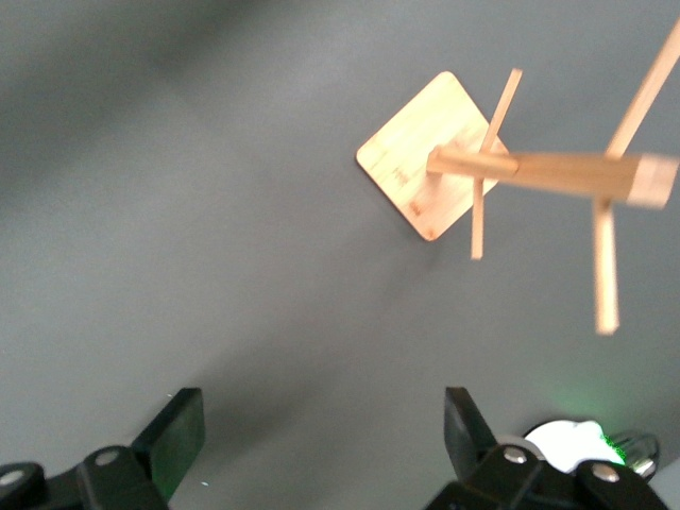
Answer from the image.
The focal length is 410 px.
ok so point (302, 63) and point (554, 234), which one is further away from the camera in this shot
point (554, 234)
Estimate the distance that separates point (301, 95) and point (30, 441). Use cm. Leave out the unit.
58.4
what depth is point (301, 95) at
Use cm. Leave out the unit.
50.1
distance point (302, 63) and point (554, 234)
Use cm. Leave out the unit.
42.3
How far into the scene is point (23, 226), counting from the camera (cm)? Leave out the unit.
48.9
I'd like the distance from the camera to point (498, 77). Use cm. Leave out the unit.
53.2
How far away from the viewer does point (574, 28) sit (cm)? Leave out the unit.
53.2
